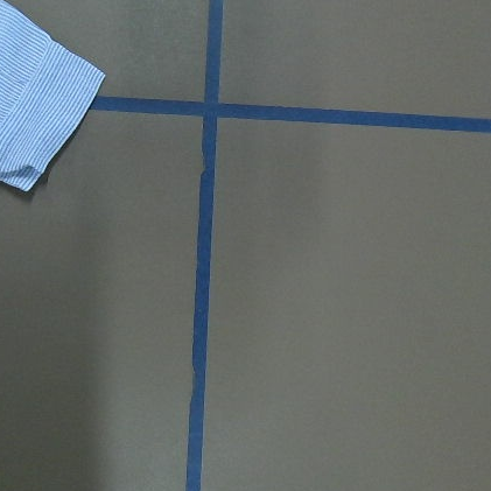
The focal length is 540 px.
> Determine whether the cuff seen at (57, 97) is narrower than 0.02 m.
No
> What's the end-to-end length of the cuff seen at (57, 97)? A rough figure will do.
0.10 m
> What's the distance from my viewpoint to the cuff seen at (57, 97)? A rough figure will do.
0.37 m
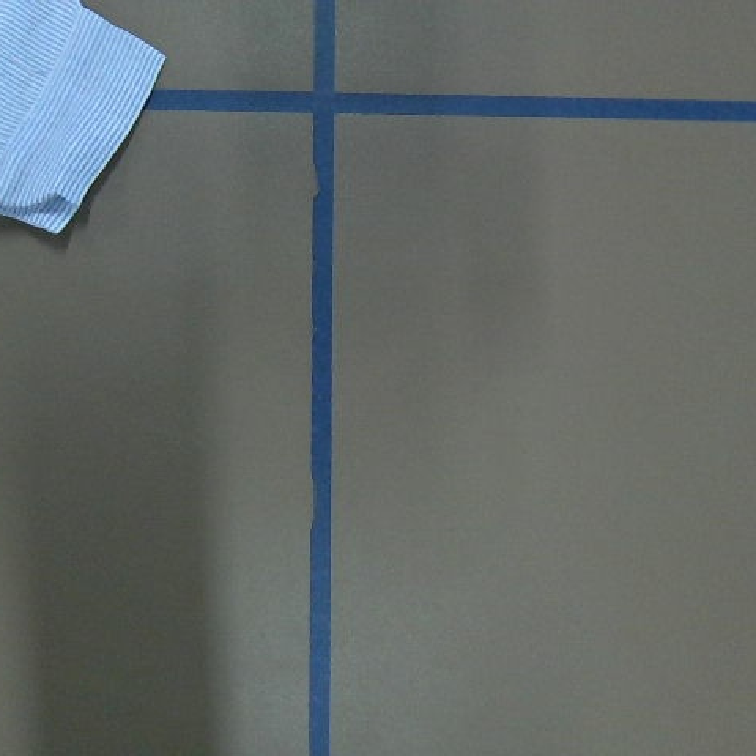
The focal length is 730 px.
> What's the distance from my viewpoint to the cuff seen at (88, 109)? A rough figure will do.
0.34 m
